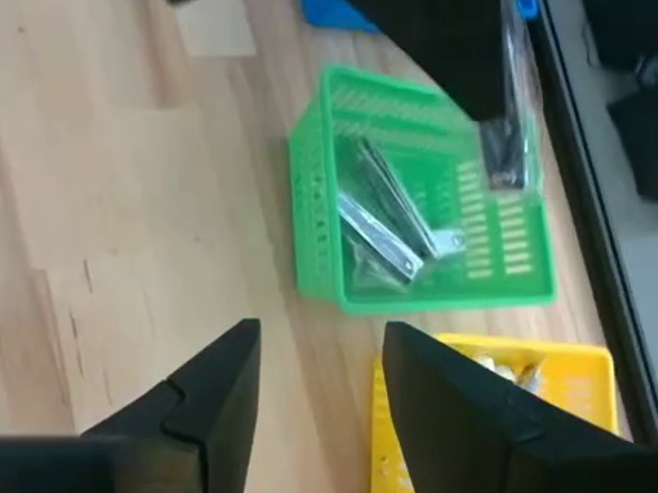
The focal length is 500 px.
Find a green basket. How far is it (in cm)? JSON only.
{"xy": [422, 189], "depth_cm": 31.6}
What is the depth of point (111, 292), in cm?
22.0
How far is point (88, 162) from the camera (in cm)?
22.3
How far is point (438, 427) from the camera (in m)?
0.076
